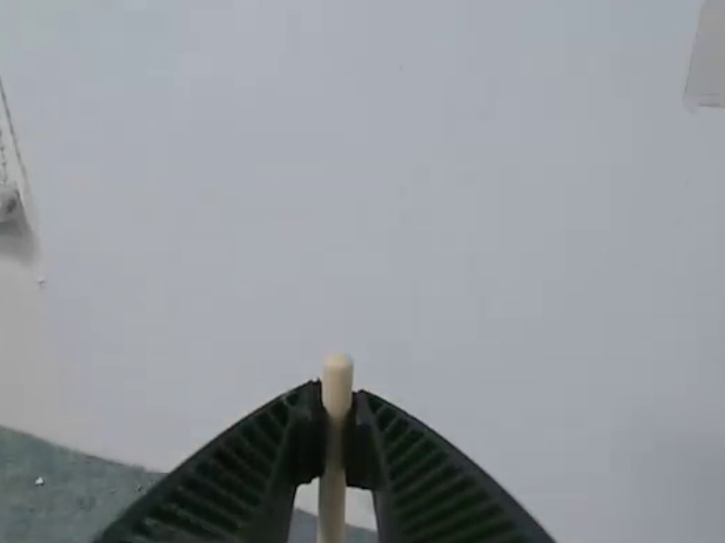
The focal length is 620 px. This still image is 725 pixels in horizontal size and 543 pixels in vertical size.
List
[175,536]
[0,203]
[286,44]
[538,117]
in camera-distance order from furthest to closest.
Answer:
1. [0,203]
2. [286,44]
3. [538,117]
4. [175,536]

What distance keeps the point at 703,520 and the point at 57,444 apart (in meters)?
0.59

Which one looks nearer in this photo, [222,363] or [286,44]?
[286,44]

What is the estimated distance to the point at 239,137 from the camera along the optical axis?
1.374 ft

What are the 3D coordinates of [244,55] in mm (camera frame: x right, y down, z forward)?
(-74, -135, 394)

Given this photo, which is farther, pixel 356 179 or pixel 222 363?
pixel 222 363

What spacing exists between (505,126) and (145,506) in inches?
11.97

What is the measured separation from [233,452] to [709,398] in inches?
14.04

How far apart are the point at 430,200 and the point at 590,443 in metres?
0.20

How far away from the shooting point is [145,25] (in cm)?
41.3

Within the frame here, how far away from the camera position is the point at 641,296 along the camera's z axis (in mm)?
359

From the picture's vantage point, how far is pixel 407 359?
441 mm

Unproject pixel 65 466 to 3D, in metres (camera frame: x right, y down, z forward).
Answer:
(-0.280, 0.184, 0.596)

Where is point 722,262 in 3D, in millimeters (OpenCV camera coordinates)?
(196, -5, 333)

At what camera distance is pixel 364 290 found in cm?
43.0

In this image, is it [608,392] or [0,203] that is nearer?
[608,392]

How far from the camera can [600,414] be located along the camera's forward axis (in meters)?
0.40

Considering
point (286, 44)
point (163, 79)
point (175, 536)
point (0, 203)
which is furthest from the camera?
point (0, 203)

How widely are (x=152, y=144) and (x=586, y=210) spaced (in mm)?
299

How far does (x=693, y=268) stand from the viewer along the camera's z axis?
1.117ft

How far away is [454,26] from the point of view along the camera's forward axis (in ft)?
1.11

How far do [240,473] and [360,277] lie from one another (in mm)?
332

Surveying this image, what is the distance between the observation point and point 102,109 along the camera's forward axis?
0.45 meters
